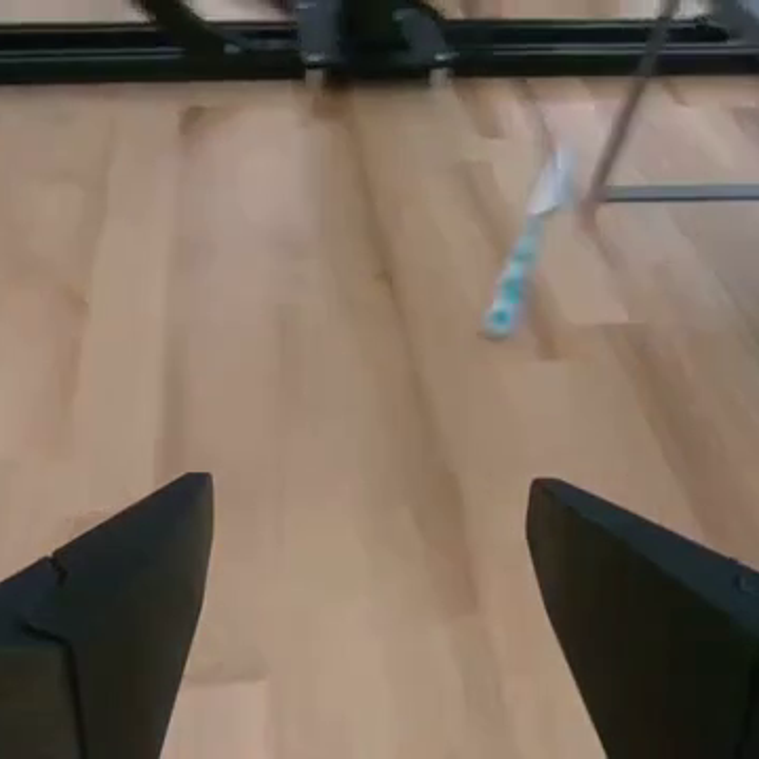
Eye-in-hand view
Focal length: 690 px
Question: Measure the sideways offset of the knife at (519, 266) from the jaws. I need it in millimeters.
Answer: right by 112 millimeters

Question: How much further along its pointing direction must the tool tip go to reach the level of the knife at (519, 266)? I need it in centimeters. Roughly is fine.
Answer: ~33 centimeters

